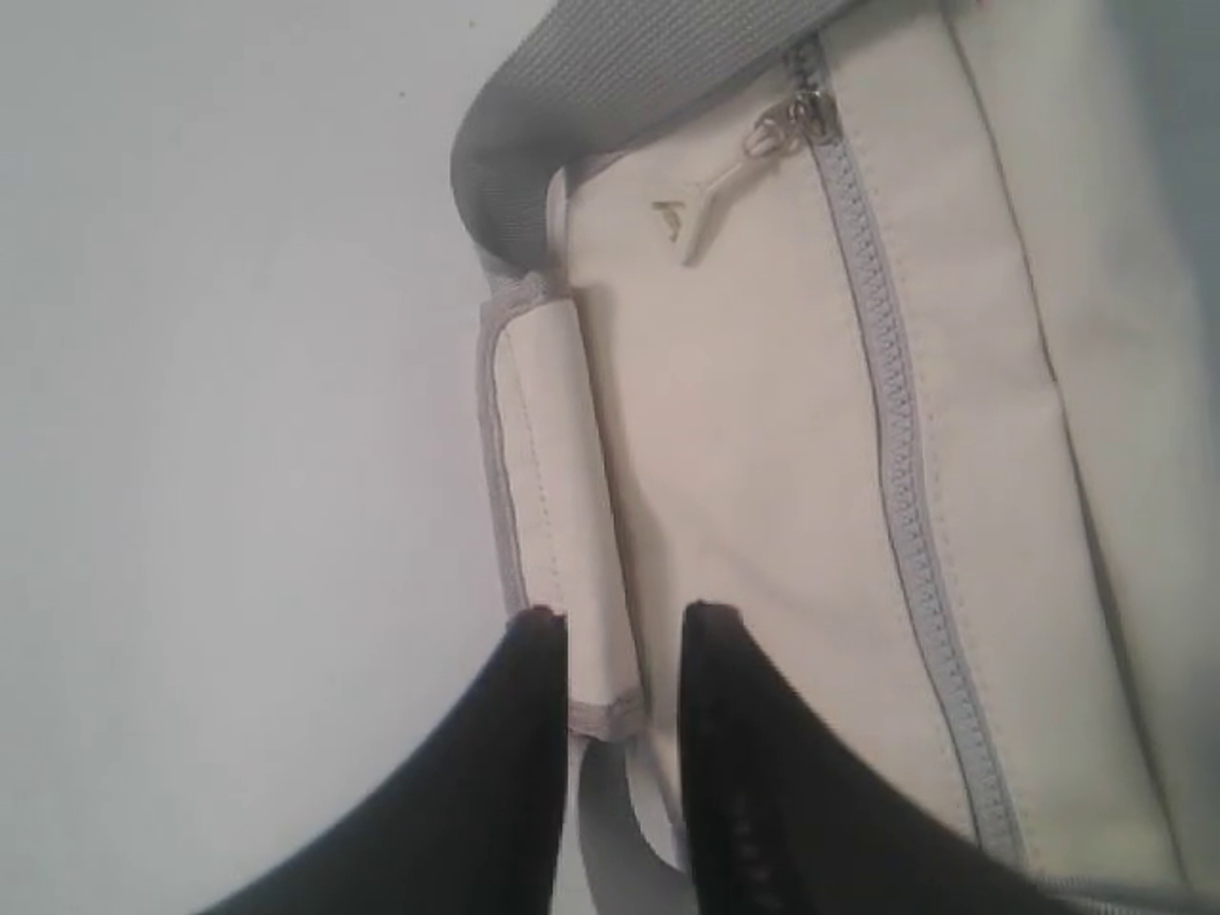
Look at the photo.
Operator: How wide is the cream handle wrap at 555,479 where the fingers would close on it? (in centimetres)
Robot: around 3.4 cm
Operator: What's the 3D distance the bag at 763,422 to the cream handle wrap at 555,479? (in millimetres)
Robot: around 59 mm
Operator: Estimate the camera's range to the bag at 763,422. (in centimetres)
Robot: around 23.5 cm
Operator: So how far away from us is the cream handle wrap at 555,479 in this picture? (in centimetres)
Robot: around 25.5 cm
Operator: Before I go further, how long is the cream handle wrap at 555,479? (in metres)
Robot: around 0.123 m
